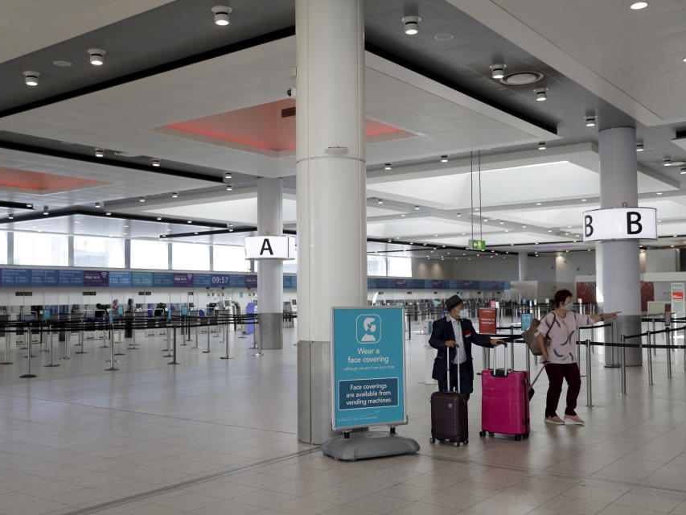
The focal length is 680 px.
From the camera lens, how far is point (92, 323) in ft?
71.6

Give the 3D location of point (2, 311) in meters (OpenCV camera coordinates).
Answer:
(-14.35, 2.28, 28.52)

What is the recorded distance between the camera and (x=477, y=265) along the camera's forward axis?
2637 inches

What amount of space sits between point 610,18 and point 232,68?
533cm

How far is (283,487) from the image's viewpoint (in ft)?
18.8

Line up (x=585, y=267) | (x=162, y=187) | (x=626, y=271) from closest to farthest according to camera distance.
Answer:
(x=626, y=271) < (x=162, y=187) < (x=585, y=267)

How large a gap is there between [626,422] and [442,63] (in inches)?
239

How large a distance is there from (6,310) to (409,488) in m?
27.6

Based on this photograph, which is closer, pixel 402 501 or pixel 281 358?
pixel 402 501

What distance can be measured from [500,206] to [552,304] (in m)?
18.9

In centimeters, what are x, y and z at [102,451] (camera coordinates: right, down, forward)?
(-253, 205, 714)

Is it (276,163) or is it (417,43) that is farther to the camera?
(276,163)

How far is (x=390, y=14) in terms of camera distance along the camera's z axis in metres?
9.06

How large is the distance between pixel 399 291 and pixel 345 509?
44014 millimetres

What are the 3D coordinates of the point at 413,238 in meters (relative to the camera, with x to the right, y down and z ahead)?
(4.08, -1.09, 39.14)

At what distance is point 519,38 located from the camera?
30.4ft

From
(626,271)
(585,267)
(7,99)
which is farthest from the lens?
(585,267)

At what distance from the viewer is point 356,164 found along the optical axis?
24.6 feet

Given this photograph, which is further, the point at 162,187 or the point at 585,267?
the point at 585,267

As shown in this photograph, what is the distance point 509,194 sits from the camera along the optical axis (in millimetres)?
23283

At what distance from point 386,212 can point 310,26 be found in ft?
67.7

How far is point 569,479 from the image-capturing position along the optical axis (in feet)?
19.2

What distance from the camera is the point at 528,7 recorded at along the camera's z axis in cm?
819
